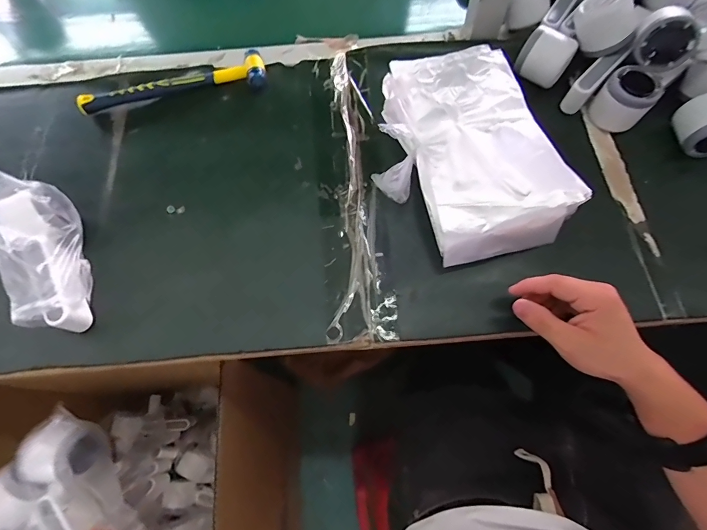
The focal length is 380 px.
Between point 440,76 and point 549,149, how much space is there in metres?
0.150

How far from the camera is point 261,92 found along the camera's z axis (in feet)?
1.685

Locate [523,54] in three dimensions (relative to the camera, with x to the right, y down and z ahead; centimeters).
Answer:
(22.1, -27.4, 49.5)

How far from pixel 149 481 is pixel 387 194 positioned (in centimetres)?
70.8

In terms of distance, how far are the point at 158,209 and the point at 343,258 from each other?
0.840 ft

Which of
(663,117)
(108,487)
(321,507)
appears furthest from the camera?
(321,507)

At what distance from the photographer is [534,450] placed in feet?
1.595

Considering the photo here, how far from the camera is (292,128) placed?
50.3cm

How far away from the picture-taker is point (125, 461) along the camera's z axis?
2.537 feet

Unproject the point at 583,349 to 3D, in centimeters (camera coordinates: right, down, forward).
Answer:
(20.2, 7.5, 33.5)

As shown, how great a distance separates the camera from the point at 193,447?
805 millimetres

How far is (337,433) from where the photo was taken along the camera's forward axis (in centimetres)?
105.1

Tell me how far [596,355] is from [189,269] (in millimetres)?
476

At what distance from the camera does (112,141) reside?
1.628 ft

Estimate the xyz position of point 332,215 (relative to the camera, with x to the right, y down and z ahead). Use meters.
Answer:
(-0.024, -0.059, 0.448)

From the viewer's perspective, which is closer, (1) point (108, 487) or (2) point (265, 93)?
(1) point (108, 487)

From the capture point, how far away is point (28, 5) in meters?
1.458

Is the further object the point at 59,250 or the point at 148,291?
the point at 148,291

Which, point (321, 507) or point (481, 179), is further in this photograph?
point (321, 507)

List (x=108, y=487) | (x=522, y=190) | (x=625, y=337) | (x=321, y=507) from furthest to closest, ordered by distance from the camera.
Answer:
(x=321, y=507)
(x=108, y=487)
(x=522, y=190)
(x=625, y=337)

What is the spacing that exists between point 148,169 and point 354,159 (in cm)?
26.4

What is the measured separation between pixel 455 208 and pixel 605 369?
0.649ft

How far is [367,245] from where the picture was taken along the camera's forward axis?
42.9cm
